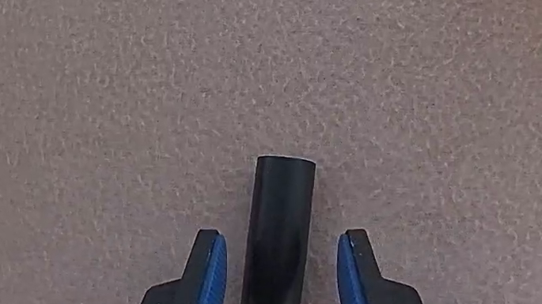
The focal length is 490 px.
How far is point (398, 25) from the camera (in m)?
0.150
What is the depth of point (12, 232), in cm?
15.2
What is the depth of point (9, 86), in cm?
16.6
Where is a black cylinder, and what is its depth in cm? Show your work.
Location: (284, 181)
Edges: (247, 247), (306, 254)
Size in pixels = sqrt((306 - 247)^2 + (254 - 247)^2) = 59 px
True size: about 1.6 cm
Distance = focal length * true size / size in pixels = 490 * 1.6 / 59 = 13.3 cm
